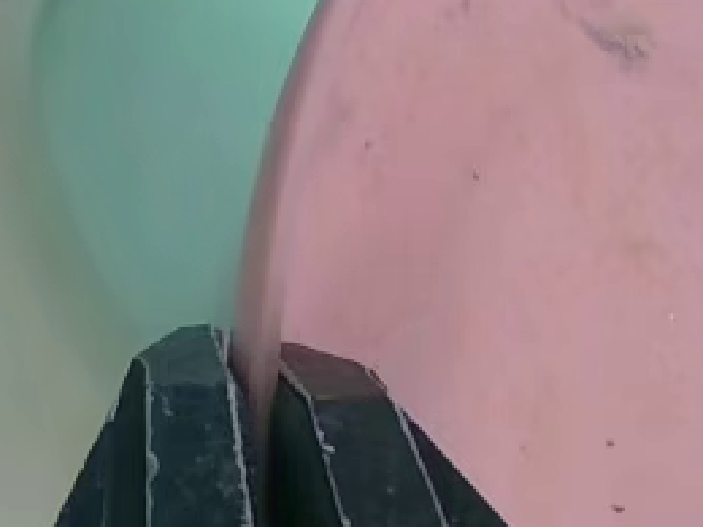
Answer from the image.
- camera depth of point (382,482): 7 cm.
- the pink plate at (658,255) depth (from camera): 15 cm.
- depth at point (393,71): 13 cm.
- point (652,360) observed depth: 15 cm.
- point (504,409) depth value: 13 cm.
